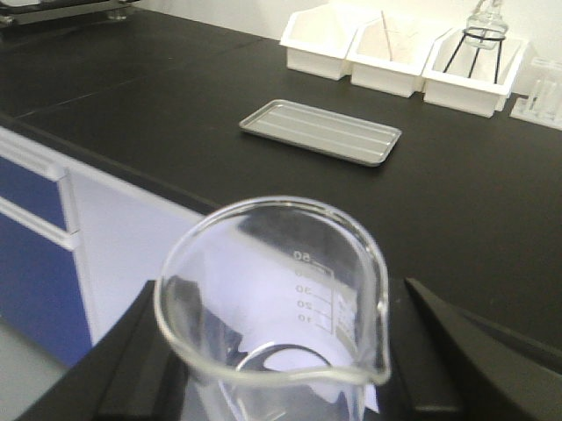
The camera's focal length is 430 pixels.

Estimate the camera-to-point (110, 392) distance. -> About 7.4 cm.
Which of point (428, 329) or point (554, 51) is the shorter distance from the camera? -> The closer one is point (428, 329).
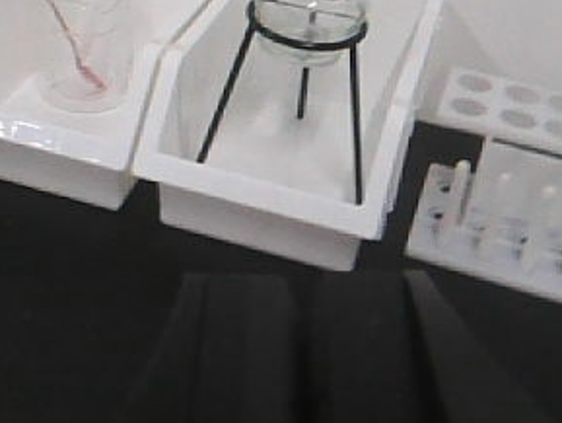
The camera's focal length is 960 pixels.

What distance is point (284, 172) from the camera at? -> The depth is 70.9 cm.
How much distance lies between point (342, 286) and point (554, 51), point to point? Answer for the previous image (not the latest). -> It's about 103.9 cm.
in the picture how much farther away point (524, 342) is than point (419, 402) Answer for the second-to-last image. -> Something like 31.4 cm.
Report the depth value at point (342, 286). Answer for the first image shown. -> Looks like 11.6 cm.
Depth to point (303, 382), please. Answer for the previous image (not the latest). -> I'd estimate 8.8 cm.
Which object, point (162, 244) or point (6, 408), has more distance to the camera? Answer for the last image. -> Probably point (162, 244).
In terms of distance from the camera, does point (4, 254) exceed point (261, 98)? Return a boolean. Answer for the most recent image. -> False
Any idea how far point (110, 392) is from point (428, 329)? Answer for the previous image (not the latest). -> About 6.4 cm.
